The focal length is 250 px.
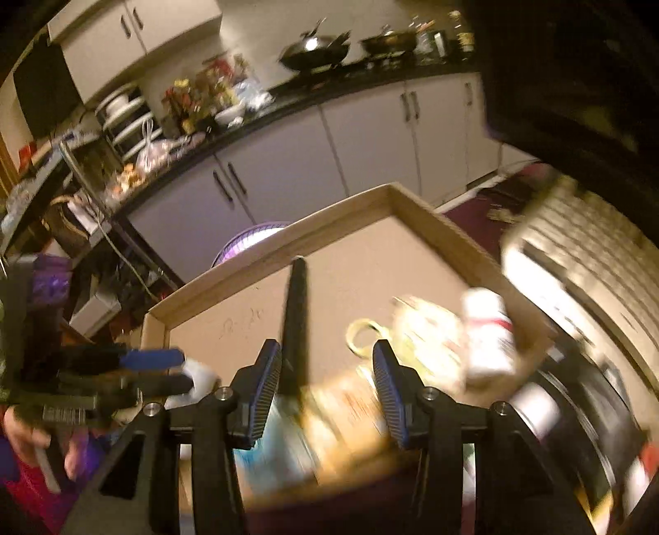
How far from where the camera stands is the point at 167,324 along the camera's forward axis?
24.4 cm

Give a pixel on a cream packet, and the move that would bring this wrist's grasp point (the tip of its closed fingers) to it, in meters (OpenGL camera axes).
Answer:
(428, 329), offset (0.061, 0.005, -0.016)

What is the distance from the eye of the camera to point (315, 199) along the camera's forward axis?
96.7 centimetres

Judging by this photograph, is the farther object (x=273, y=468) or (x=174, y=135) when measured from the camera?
(x=174, y=135)

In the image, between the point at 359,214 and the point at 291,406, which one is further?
the point at 359,214

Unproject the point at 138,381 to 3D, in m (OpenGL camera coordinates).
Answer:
(-0.121, -0.066, -0.120)

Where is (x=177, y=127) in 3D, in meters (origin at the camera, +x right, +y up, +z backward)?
(-0.660, 0.669, -0.832)

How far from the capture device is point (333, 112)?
75.6 cm

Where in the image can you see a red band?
(502, 324)

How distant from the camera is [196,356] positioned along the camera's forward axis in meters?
0.218

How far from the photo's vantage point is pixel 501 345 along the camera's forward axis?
12.0cm

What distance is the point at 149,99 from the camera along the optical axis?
746 millimetres

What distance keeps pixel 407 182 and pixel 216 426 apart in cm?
122.4

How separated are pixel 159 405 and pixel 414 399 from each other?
87 mm

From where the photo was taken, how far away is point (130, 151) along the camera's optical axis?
2.398 ft

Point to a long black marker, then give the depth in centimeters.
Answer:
(297,317), 18.5 centimeters

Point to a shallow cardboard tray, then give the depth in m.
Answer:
(416, 210), 0.215 m

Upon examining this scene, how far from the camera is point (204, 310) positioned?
0.821ft

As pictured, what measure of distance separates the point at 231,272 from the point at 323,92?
77.9 cm

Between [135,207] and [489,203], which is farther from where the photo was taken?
[135,207]

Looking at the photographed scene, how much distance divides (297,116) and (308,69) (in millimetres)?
366

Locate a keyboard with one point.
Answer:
(577, 255)
